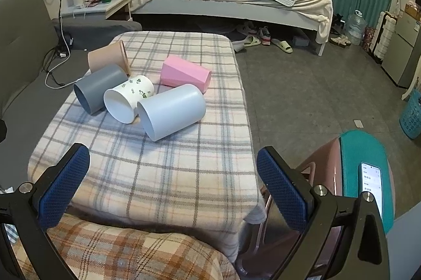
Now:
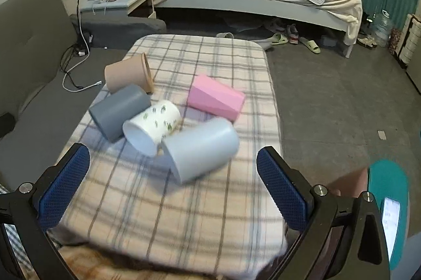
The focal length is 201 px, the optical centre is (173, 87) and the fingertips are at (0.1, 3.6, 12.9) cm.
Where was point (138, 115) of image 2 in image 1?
[117, 86]
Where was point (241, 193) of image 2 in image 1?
[212, 150]
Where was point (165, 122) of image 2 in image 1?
[140, 91]
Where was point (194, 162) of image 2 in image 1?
[166, 120]
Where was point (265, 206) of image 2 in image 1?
[236, 161]
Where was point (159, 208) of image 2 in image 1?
[137, 166]
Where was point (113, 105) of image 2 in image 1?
[95, 81]
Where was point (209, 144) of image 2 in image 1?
[178, 104]
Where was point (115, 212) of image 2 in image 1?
[96, 172]
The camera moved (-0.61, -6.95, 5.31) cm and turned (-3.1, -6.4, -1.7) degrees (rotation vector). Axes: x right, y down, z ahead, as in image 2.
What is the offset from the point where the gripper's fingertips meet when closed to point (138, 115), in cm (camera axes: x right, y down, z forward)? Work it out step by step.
Same point in image 1: (117, 86)
Lens distortion: small
With the camera's turn undone = (117, 86) rotated by (3.1, 6.4, 1.7) degrees = (141, 74)
Shift in y = 74 - 115 = -41 px
Pixels from centre = 74 - 87 = -13 px
Depth = (focal length * move down - pixels from centre * move ahead) / shift = (201 * (-6.95) - (-13) * 5.31) / (-41) = (-1396.95 - (-69.03)) / (-41) = -1327.92 / (-41) = 32.4 cm
Right of the camera ≈ -5.9 cm
Down from the camera ≈ 4.6 cm
From the fingertips = (right, down, depth) - fingertips = (-5.9, 4.6, 32.4) - (0.1, 3.6, 12.9) = (-6.0, 1.0, 19.5) cm
If I closed now, would that point be between the fingertips? no
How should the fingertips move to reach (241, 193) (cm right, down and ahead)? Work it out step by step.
Same point in image 1: (212, 150)
Lens distortion: too large to triangulate
Depth by eye ≈ 25.8 cm
Right of the camera ≈ 10.2 cm
Down from the camera ≈ 15.9 cm
From the fingertips = (right, down, depth) - fingertips = (10.2, 15.9, 25.8) - (0.1, 3.6, 12.9) = (10.1, 12.3, 12.9) cm
If I closed now, would that point be between the fingertips? no
